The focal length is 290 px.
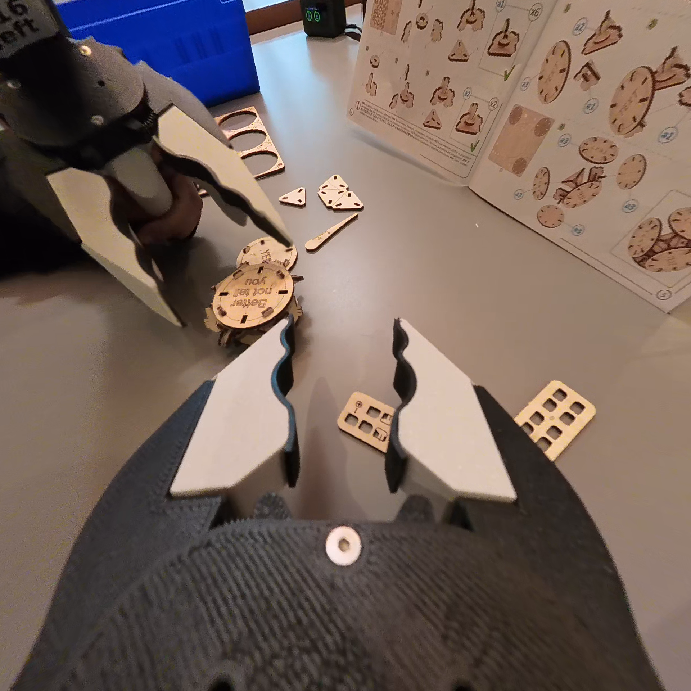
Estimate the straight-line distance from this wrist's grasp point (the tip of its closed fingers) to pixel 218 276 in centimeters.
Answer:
15.1

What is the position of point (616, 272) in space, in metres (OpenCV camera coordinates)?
(0.187, -0.050, 0.199)

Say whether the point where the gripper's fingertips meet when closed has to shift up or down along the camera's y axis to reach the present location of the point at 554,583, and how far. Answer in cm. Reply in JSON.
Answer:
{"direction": "down", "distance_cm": 5.4}

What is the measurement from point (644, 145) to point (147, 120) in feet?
0.971

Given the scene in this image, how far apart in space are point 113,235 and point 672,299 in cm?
33.3

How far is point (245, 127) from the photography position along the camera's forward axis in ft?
1.235

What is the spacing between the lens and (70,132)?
0.155m

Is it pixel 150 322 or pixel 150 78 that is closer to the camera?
pixel 150 78

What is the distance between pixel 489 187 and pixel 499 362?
0.548 ft

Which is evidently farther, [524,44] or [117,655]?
[524,44]

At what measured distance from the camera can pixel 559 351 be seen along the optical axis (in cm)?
18.0

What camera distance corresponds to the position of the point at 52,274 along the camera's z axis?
27.2 centimetres

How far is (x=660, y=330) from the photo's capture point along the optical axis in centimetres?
17.9

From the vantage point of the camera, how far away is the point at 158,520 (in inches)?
2.24

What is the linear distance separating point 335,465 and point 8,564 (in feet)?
0.586

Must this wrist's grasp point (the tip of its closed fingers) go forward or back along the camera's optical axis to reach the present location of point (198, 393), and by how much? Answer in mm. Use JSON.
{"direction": "back", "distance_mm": 65}

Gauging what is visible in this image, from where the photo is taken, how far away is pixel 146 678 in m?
0.037

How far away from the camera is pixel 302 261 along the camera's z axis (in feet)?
0.806

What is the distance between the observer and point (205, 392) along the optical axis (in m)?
0.087

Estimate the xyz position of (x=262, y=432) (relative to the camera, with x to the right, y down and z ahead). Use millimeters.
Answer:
(-22, 22, 75)

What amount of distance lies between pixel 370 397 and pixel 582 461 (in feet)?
0.370

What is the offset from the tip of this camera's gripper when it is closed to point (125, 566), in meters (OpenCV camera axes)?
(-0.038, 0.053, -0.102)

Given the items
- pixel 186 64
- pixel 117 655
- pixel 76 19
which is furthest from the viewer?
pixel 76 19

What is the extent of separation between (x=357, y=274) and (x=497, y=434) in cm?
17.8

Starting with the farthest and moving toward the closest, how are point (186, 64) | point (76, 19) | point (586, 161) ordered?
point (76, 19) → point (186, 64) → point (586, 161)

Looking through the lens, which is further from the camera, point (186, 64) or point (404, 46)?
point (186, 64)

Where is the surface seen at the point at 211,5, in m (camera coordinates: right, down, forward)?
(-0.162, -0.410, 0.350)
